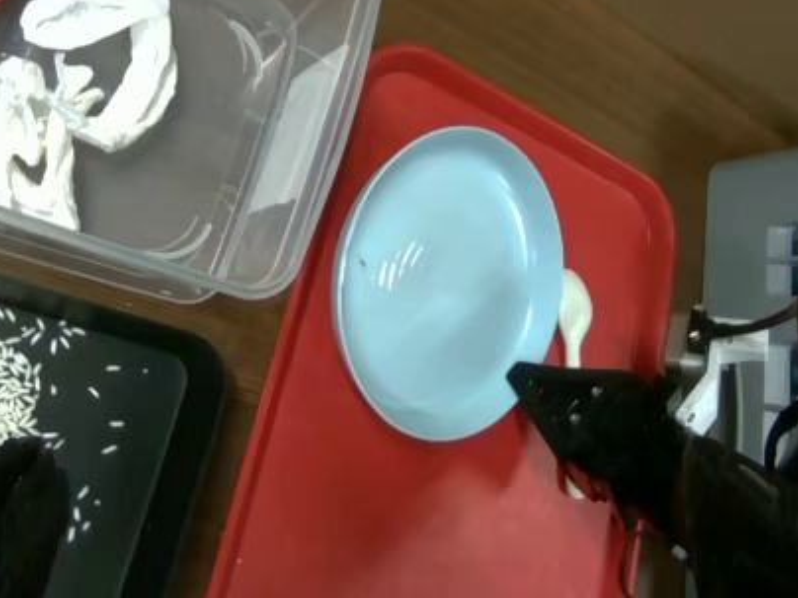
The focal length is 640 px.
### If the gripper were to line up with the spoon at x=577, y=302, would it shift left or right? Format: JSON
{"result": "right"}

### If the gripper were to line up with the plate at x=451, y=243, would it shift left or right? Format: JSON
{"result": "right"}

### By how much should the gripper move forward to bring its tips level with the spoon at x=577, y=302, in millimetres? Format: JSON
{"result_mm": 324}

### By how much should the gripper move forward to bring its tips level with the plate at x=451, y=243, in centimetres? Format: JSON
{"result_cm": 30.7}

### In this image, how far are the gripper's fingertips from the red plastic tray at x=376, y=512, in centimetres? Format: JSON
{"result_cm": 30.2}

